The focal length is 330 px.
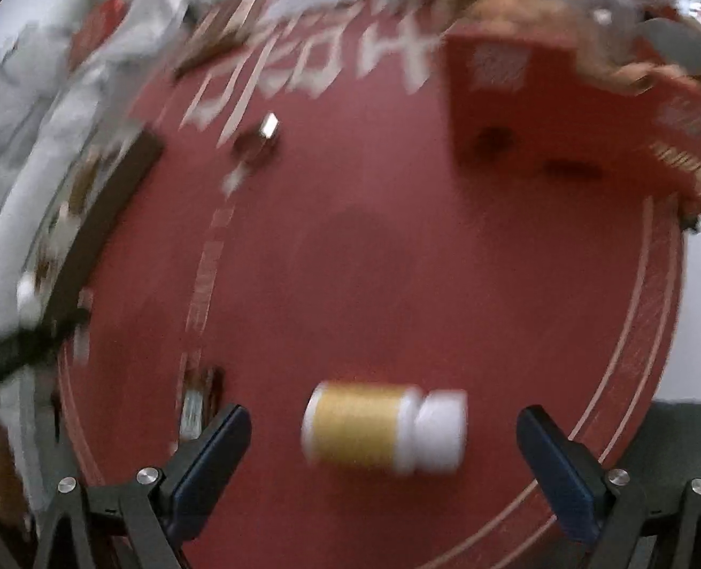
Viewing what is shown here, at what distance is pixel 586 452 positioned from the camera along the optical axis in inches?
2.59

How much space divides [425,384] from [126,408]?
220 millimetres

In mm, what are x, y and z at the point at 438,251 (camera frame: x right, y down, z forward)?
(45, -17, 164)

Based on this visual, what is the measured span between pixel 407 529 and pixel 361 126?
0.241 m

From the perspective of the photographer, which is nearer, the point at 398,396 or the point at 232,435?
the point at 232,435

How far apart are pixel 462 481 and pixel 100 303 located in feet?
1.054

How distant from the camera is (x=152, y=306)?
21.6cm

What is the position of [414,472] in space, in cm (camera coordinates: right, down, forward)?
(2.8, 8.6, 13.2)

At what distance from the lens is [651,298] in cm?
12.0

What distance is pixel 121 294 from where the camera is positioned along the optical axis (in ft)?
0.774

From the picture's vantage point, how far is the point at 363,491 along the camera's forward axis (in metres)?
0.135

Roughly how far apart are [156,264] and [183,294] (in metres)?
0.049

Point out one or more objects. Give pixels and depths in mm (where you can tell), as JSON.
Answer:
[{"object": "yellow label", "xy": [385, 434], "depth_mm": 112}, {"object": "long red carton", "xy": [593, 124], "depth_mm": 101}, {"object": "dark chair seat", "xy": [695, 460]}]

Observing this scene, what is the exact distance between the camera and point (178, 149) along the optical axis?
0.910 feet

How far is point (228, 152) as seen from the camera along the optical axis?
24.5cm

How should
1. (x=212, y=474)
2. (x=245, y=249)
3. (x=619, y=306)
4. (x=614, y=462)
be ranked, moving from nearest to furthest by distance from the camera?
(x=212, y=474)
(x=614, y=462)
(x=619, y=306)
(x=245, y=249)

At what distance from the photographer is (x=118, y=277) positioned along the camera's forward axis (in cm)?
24.5
